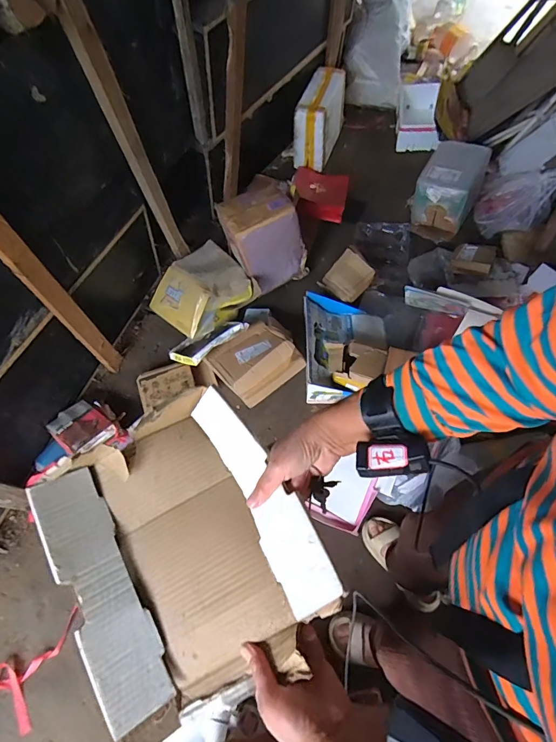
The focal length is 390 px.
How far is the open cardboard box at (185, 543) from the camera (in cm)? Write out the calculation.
Edges: (178, 396), (291, 668)
True size ≈ 33.5 cm
Apparent size = √((291 - 178)² + (668 - 396)²) = 295 px
Depth = focal length · true size / apparent size = 390 · 33.5 / 295 = 44.3 cm
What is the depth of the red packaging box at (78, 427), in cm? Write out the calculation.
Edges: (57, 444), (106, 413)
True size ≈ 19.5 cm
Apparent size = √((106 - 57)² + (444 - 413)²) = 58 px
Depth = focal length · true size / apparent size = 390 · 19.5 / 58 = 131.1 cm
